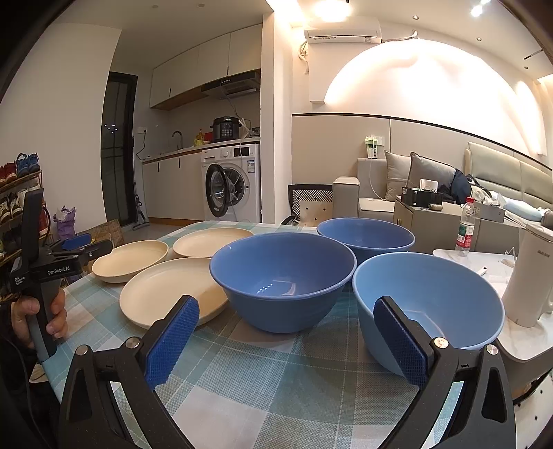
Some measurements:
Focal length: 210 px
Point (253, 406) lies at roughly 14.1 cm from the camera.
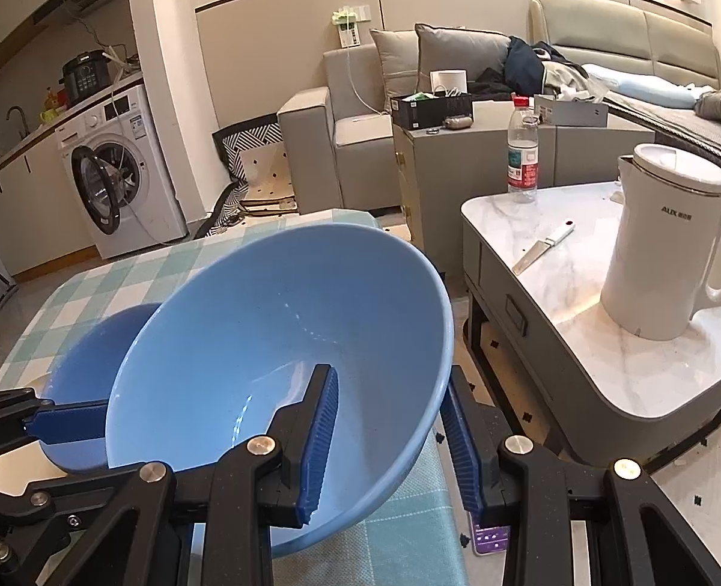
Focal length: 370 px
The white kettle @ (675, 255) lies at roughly 30.3 cm from the camera.
